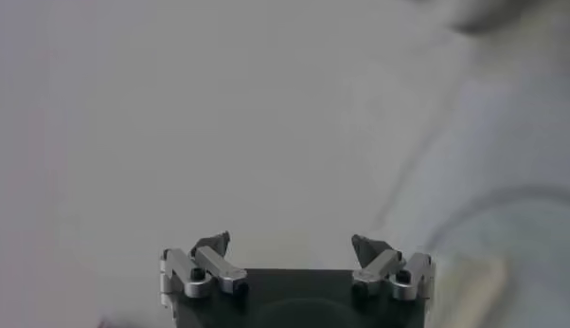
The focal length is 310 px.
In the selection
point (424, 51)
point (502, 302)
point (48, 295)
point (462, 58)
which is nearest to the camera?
point (502, 302)

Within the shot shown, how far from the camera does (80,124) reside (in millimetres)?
617

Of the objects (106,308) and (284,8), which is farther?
(106,308)

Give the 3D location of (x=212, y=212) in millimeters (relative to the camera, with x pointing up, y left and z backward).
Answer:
(-101, 151, -645)

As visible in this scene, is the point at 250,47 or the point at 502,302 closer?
the point at 502,302

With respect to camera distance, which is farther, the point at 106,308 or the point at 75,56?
the point at 106,308

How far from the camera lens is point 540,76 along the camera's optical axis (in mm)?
305

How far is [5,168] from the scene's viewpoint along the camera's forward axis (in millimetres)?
644

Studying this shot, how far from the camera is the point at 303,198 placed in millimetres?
630

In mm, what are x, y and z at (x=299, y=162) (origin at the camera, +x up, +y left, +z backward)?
(3, -28, -616)

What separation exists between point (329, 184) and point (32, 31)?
2.121 ft

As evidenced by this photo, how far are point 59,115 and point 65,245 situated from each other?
28.3cm

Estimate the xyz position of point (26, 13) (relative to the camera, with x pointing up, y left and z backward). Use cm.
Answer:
(28.6, 49.5, -58.1)

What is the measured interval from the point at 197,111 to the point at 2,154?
433 millimetres

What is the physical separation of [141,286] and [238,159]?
14.56 inches

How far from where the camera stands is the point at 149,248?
26.38 inches

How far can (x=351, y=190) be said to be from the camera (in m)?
0.622

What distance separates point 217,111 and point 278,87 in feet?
0.420

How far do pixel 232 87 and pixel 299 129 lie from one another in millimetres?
151

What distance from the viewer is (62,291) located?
0.690 metres

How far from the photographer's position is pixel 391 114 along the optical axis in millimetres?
588

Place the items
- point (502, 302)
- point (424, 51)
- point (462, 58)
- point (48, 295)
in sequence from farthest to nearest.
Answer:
1. point (48, 295)
2. point (424, 51)
3. point (462, 58)
4. point (502, 302)

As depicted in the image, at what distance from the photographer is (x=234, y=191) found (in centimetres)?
63.4
